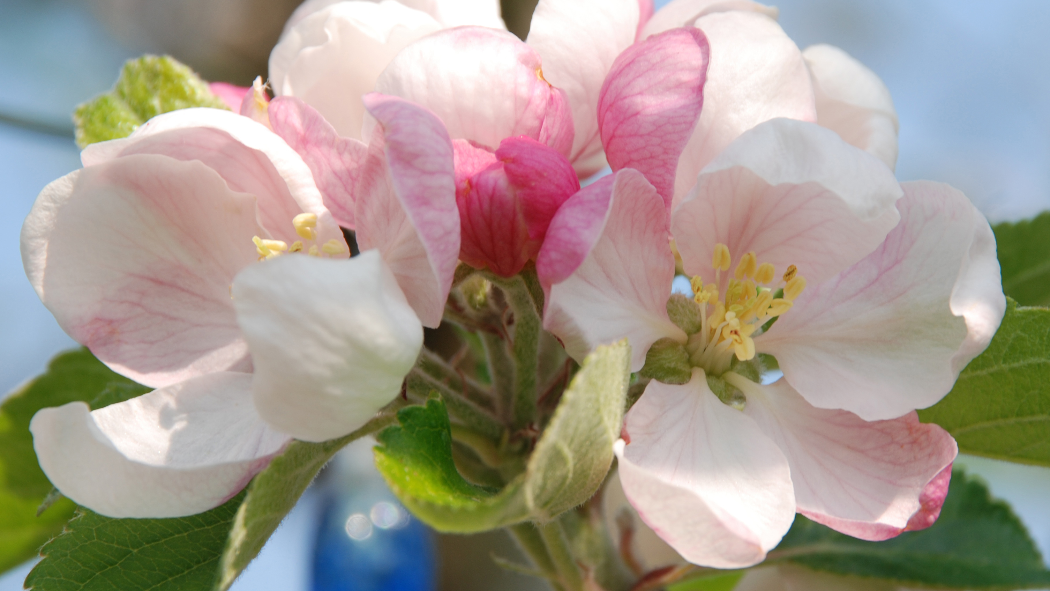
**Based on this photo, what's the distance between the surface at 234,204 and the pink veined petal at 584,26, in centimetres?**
About 3.4cm apart.

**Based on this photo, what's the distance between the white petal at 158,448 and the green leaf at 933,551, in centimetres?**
About 8.2cm apart.

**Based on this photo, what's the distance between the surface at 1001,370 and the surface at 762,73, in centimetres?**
About 3.4cm apart.

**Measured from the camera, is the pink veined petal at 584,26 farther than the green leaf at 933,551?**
no

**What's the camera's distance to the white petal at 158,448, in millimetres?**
Maybe 126mm.

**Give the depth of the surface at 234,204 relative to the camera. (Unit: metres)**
The surface at 234,204 sits about 0.133m away.

